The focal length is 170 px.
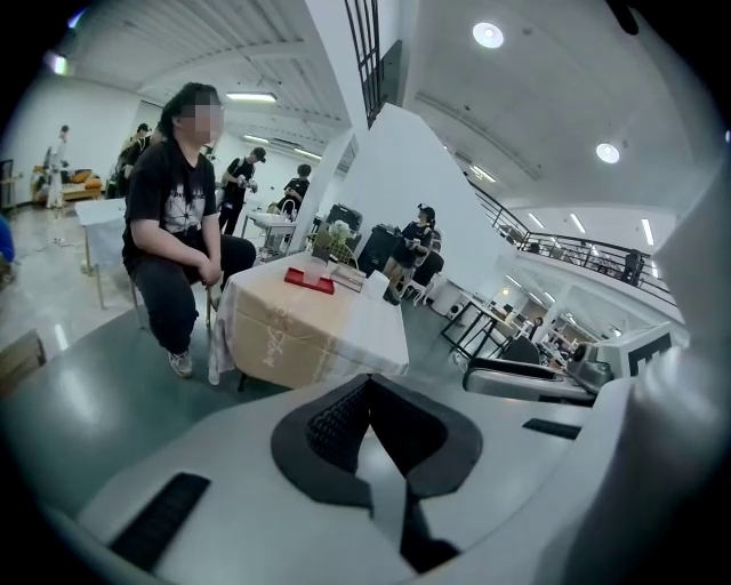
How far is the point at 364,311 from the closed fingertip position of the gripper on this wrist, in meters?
0.557

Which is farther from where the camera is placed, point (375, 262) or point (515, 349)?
point (375, 262)

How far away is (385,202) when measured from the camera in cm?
321.9

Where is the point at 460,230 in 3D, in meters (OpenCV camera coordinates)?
(2.037, -1.325, 3.357)

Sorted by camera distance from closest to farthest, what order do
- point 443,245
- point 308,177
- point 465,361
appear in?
point 465,361
point 308,177
point 443,245

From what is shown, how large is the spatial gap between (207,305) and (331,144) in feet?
9.632

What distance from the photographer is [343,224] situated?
92.5 centimetres

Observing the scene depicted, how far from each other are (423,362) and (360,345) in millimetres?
1645

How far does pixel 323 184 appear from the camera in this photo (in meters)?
2.532

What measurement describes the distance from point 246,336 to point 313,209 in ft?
8.963

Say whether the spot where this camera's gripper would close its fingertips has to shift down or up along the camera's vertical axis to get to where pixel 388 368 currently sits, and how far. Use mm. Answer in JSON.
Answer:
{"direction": "down", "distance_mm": 170}

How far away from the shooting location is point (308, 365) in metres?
0.495

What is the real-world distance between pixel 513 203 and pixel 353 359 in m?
6.597

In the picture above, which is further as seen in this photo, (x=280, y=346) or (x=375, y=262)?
(x=375, y=262)

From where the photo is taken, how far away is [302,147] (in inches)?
147.66

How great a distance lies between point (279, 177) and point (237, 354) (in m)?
5.324

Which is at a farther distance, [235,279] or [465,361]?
[465,361]

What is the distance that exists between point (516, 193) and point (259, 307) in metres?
6.747

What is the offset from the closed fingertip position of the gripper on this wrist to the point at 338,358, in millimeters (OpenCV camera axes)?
(-89, 141, 366)

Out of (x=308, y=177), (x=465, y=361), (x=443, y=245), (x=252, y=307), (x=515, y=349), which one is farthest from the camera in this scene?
(x=443, y=245)

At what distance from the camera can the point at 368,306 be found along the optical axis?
0.715 metres

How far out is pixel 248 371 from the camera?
1.713ft

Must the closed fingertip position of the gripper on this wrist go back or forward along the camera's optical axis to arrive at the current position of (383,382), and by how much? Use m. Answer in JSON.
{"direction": "back", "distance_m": 0.018}

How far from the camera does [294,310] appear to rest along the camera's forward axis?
47.1 cm

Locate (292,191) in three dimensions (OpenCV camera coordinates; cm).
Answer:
(-121.6, -164.8, 248.4)

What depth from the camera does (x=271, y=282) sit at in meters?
0.539

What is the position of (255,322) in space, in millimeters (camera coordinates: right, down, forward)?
(-336, 95, 462)
